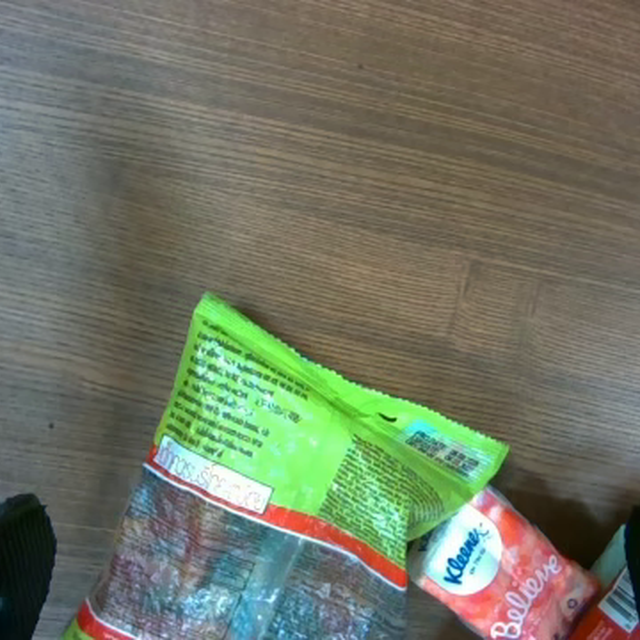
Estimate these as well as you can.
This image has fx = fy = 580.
### Would the gripper have to move left or right to meet the green plastic snack packet seen at (308, 470)? Answer in JSON.
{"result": "left"}

